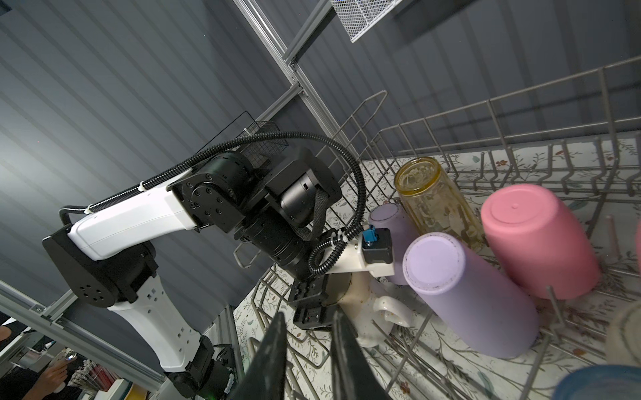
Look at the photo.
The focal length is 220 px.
the mug @ (x=355, y=290) side-to-side offset from the jaws = 0.061 metres to the right.
wrist-cam TCP alignment to the dish rack @ (x=424, y=364) = 0.159 metres to the right / 0.243 metres down.
the lilac cup @ (x=484, y=307) observed depth = 0.200 metres.
left/right shift for the lilac cup @ (x=484, y=307) = 0.159 metres to the right.
the handle @ (x=399, y=313) side relative to gripper (left/right) = Right.
